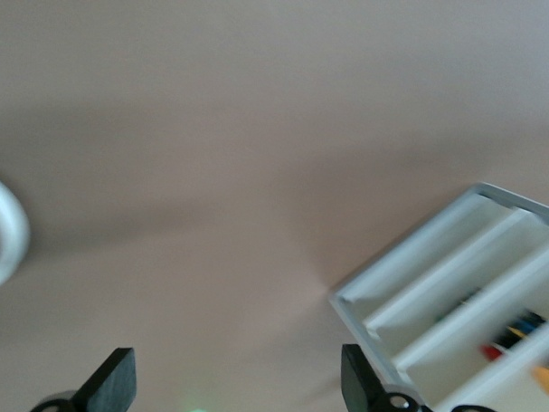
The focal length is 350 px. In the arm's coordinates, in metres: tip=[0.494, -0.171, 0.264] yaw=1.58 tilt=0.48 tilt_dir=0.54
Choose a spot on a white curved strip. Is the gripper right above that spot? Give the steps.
White curved strip: pixel (3, 207)
Going straight down, the gripper lands at: (190, 167)
Gap right in the picture ≈ -0.193 m
Gap up in the picture ≈ -0.018 m
Picture right, in the arm's axes = (cos(yaw), sin(yaw)) = (cos(1.58), sin(1.58)) = (-0.009, 1.000)
Picture up, in the arm's axes = (-sin(yaw), cos(yaw)) = (-1.000, -0.009)
Move = gap right * picture right + gap up * picture up = -0.193 * (-0.009, 1.000) + (-0.018) * (-1.000, -0.009) = (0.020, -0.193) m
Target = tip + move = (0.494, -0.171) + (0.020, -0.193) = (0.514, -0.364) m
Length of the move = sqrt(0.020^2 + (-0.193)^2) = 0.194 m
Lined up (within 0.02 m)? 0.194 >= 0.02, so no
